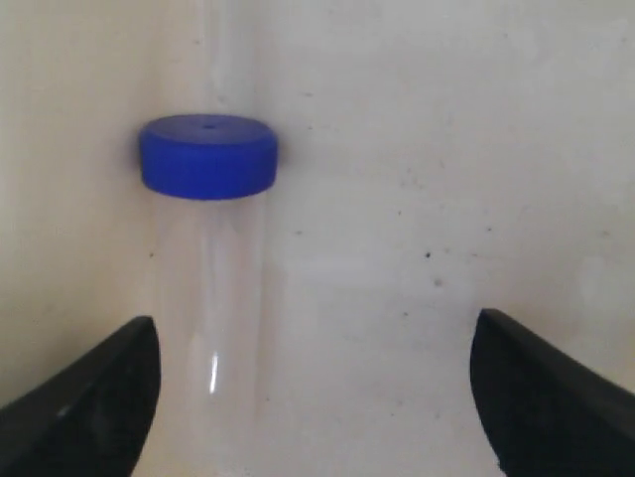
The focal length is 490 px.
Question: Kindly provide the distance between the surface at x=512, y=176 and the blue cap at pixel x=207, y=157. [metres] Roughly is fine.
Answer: 0.07 meters.

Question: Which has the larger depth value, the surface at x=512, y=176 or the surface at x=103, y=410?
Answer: The surface at x=512, y=176.

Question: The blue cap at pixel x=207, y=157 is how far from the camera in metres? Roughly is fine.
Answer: 0.11 meters.

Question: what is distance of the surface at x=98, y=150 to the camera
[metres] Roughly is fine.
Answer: 0.12 meters.

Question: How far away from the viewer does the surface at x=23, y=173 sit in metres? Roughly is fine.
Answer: 0.10 meters.

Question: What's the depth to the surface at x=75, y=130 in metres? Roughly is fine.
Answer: 0.11 meters.

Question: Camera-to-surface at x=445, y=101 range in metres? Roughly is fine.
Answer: 0.12 meters.

